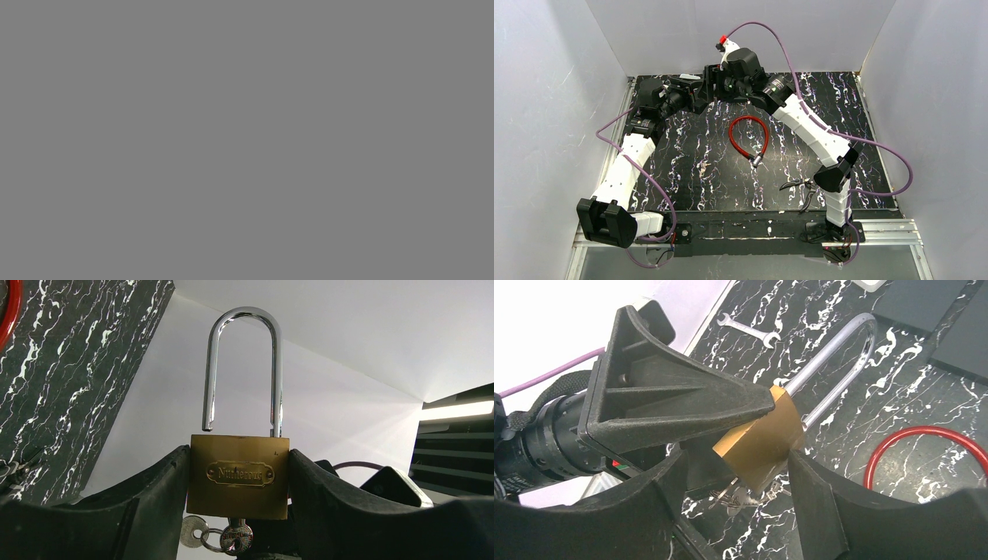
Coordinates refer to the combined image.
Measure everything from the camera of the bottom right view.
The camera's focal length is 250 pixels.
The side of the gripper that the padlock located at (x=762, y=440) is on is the right.
